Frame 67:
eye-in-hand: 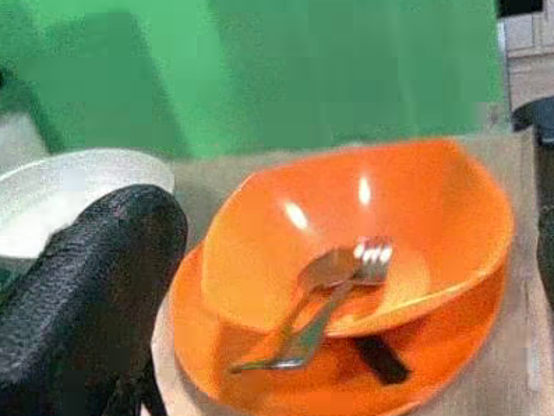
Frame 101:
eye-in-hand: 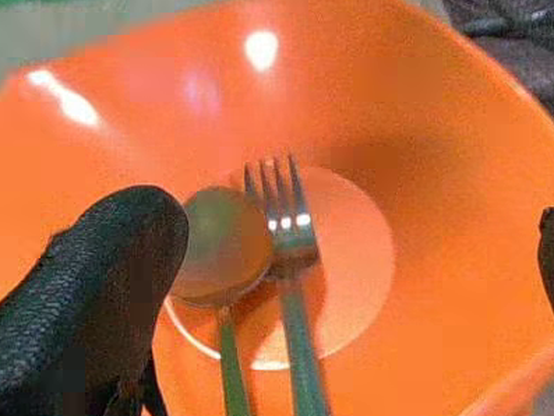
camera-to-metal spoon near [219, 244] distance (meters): 0.20
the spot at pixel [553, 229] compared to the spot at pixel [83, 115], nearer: spot at pixel [553, 229]
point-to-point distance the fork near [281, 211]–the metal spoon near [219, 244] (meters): 0.03
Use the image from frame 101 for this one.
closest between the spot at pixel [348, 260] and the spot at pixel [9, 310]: spot at pixel [9, 310]
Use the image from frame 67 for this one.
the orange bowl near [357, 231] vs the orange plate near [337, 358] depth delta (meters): 0.07
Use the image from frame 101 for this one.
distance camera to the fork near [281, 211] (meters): 0.22
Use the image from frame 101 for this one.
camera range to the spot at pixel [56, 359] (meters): 0.06
